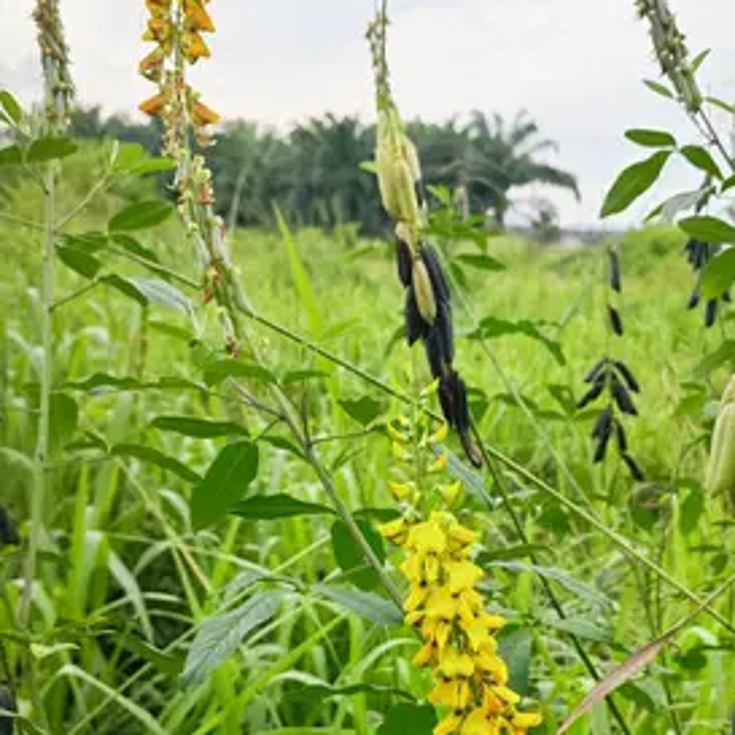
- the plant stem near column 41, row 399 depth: 0.683 m
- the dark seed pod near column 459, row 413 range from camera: 0.606 m
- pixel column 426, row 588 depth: 0.522 m
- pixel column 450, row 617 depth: 0.520 m
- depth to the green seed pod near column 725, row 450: 0.577 m
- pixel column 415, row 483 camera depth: 0.540 m
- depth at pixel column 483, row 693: 0.531 m
